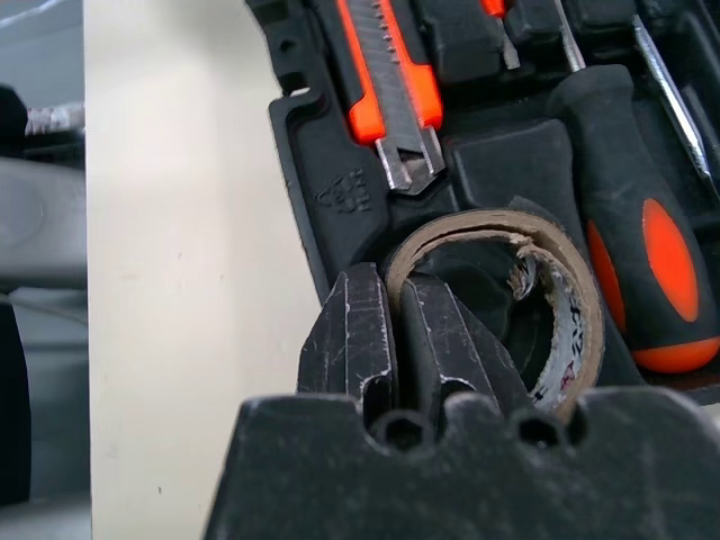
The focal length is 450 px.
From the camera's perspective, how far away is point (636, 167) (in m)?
0.12

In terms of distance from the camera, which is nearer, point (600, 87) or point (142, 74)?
point (600, 87)

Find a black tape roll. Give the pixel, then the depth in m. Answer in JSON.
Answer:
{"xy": [554, 290], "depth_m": 0.113}

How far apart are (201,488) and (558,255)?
115 millimetres

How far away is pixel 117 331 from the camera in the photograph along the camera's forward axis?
0.14m

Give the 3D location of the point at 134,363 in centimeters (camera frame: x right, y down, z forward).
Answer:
(-6.8, 3.0, 13.6)

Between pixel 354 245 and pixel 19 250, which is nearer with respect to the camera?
pixel 354 245

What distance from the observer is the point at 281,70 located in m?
0.13

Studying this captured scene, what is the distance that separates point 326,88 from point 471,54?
0.154 ft

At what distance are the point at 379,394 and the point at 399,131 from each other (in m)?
0.09

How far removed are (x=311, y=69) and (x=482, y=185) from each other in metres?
0.06

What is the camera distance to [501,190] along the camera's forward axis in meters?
0.12

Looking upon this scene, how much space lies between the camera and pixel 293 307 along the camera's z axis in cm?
13.8

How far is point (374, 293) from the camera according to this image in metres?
0.09

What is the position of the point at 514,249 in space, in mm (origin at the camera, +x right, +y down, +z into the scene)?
(42, -5, 117)

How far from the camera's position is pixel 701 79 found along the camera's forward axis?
5.32 inches

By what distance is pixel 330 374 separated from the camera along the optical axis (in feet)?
0.21
